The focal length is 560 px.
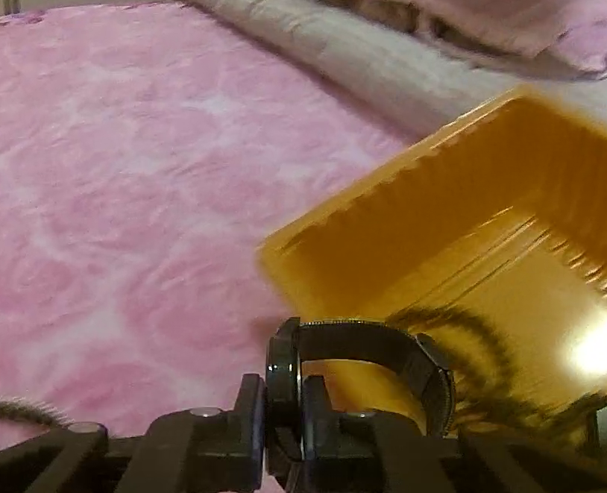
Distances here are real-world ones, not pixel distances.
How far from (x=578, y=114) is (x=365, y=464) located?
0.282 meters

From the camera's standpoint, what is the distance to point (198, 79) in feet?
2.292

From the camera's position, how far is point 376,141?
0.573 metres

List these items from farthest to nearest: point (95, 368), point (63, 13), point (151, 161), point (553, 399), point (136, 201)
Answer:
point (63, 13) > point (151, 161) > point (136, 201) > point (95, 368) > point (553, 399)

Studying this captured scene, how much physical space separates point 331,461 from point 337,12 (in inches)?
28.24

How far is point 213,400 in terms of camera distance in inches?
10.46

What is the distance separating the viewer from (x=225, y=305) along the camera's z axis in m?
0.332

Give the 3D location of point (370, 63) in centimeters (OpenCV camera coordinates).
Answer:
(7.7, -20.6, 60.2)

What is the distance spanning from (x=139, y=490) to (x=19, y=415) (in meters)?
0.201

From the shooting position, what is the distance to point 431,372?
0.482ft

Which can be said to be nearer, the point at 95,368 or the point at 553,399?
the point at 553,399

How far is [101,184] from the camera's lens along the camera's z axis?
452mm

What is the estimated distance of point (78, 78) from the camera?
687mm

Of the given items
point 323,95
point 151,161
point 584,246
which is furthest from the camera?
point 323,95

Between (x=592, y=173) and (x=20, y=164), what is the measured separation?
1.550 ft

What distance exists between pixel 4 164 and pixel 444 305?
0.411m

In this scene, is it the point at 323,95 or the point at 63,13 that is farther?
the point at 63,13

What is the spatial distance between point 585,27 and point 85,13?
96.5 centimetres

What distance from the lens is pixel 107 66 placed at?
736 millimetres

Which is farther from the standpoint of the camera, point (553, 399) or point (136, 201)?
point (136, 201)

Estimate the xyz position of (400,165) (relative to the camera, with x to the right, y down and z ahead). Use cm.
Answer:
(5.6, -4.6, 31.6)

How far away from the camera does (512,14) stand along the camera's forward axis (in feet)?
1.671

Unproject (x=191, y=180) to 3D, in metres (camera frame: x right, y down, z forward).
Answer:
(-0.096, -0.057, 0.470)
